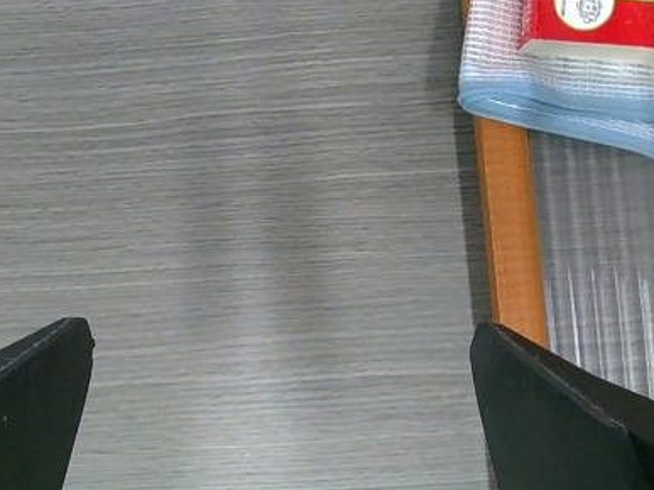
> Compute the depth of the point at x=305, y=406 in camera coordinates. (in m) Leave out the unit.
0.297
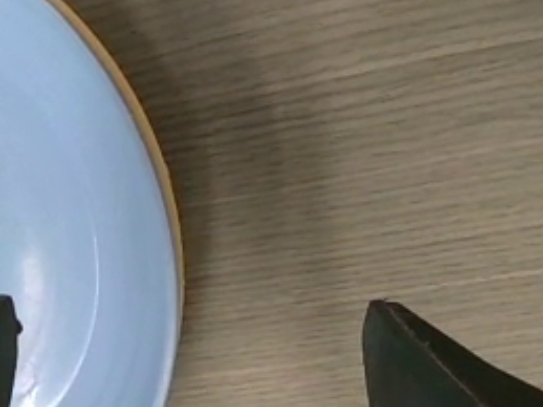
> Compute the depth of the point at x=485, y=296 in camera coordinates. (in m) Leave out the unit.
0.237
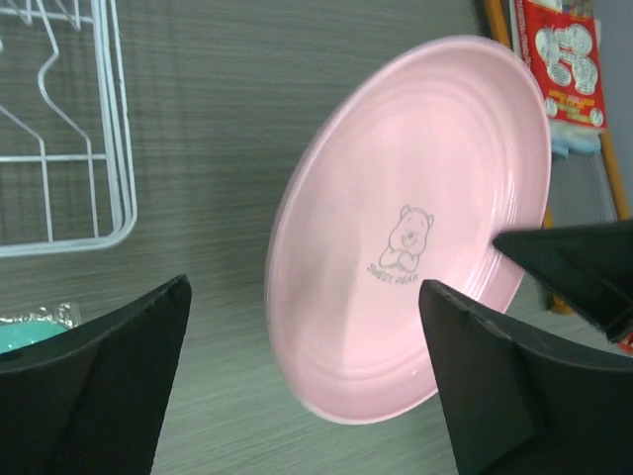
> Compute the depth of the point at x=618, y=73 in camera coordinates. (in m) Leave out the unit.
0.556
